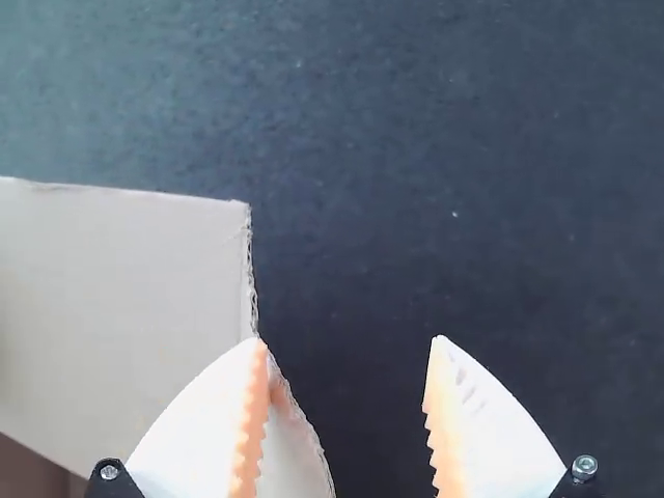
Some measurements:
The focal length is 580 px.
1. Measure how far the spot at pixel (x=11, y=145) and the spot at pixel (x=644, y=302) are from each other. (in inches)
My estimate is 16.7 inches.
2. Is the spot at pixel (x=644, y=302) more than 20 inches from where the picture was taken? True or false?
false
3. Which is nearest the camera out of the spot at pixel (x=392, y=462) and the spot at pixel (x=108, y=111)?
Pretty sure it's the spot at pixel (x=392, y=462).
4. What's the camera's distance to the spot at pixel (x=213, y=31)? (in inches)
Roughly 12.7 inches.
5. Need depth of the spot at pixel (x=267, y=127) from the camera. (in inches)
I'd estimate 12.0 inches.
6. Check whether the distance from the camera to the spot at pixel (x=11, y=145) is below 18 inches. True or false?
true
7. How far does the camera sit from the spot at pixel (x=457, y=266)? (in inches)
It's roughly 10.7 inches from the lens.
8. dist the spot at pixel (x=108, y=111) to the spot at pixel (x=392, y=462)? (in inches)
It comes to 10.7 inches.
